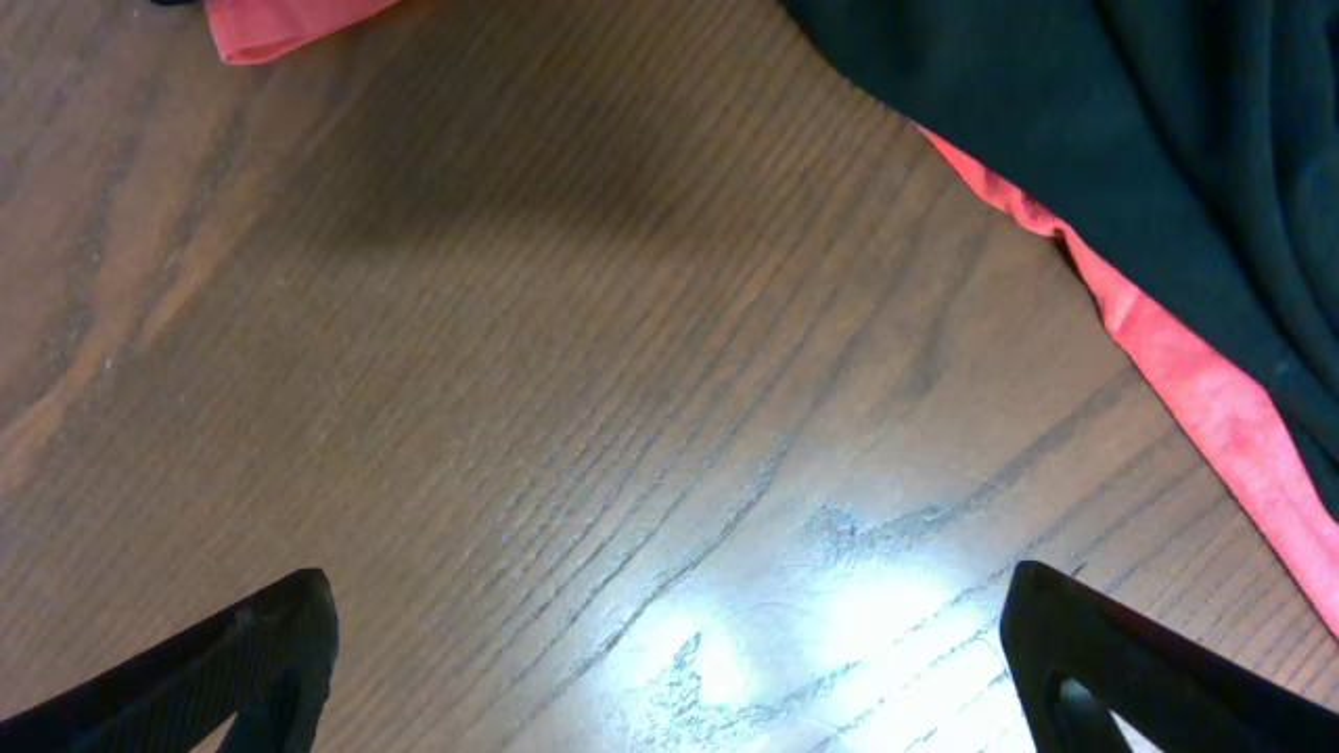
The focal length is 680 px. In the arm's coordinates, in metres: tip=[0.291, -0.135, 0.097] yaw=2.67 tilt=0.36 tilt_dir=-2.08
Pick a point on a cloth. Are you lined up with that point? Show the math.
Cloth: at (1145, 107)
Where the gripper would land: (660, 465)
Gap right in the picture ~ 0.131 m
Gap up in the picture ~ 0.100 m
Picture right, in the arm's axes = (cos(yaw), sin(yaw)) = (cos(2.67), sin(2.67)) = (-0.891, 0.454)
Picture up, in the arm's axes = (-sin(yaw), cos(yaw)) = (-0.454, -0.891)
Move = gap right * picture right + gap up * picture up = 0.131 * (-0.891, 0.454) + 0.100 * (-0.454, -0.891) = (-0.162, -0.030) m
New position = tip + move = (0.291, -0.135) + (-0.162, -0.030) = (0.129, -0.165) m
Length of the move = sqrt((-0.162)**2 + (-0.030)**2) = 0.165 m
Lined up (within 0.02 m)? 0.165 >= 0.02, so no
